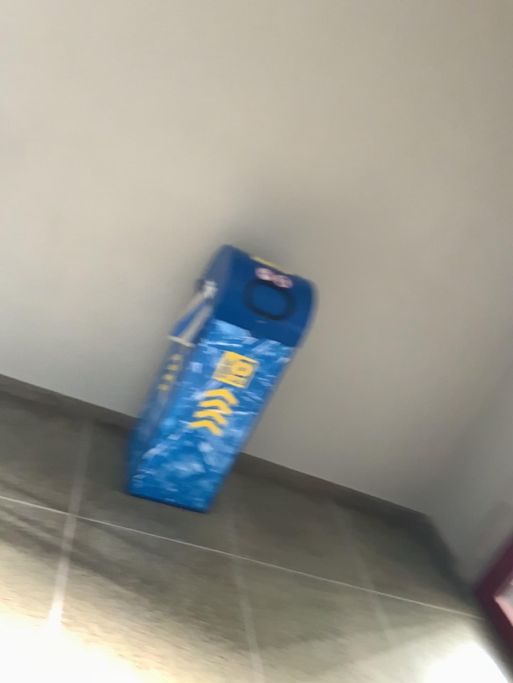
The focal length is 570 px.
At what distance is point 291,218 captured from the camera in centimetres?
254

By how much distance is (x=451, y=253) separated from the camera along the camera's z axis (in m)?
2.73

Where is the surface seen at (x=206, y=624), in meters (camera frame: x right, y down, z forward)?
(-0.18, 0.96, 1.93)

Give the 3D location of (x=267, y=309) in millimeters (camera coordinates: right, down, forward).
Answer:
(36, -114, 2164)

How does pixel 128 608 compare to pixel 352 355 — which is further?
pixel 352 355

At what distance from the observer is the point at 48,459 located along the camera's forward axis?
2312mm

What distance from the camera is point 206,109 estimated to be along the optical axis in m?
2.30

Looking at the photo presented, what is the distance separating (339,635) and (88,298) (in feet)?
5.64

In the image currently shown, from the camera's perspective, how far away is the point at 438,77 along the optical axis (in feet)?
7.87

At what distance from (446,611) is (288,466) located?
1.00 m

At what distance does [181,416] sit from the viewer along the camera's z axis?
226 centimetres

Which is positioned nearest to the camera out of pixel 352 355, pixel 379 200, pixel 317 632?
pixel 317 632

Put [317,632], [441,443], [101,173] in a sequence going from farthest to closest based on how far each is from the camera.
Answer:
[441,443], [101,173], [317,632]

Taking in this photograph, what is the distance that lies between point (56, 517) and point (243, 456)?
111 centimetres

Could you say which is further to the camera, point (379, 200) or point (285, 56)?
point (379, 200)

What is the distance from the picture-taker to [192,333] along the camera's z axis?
227 cm

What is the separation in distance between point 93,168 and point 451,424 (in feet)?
7.35

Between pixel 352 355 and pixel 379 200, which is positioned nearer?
pixel 379 200

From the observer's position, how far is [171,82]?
2240 mm

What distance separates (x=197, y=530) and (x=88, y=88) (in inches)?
71.1

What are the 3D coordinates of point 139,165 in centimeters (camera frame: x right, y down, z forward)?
(-49, -71, 234)

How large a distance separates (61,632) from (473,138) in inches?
97.2

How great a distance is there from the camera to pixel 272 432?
2.96 meters
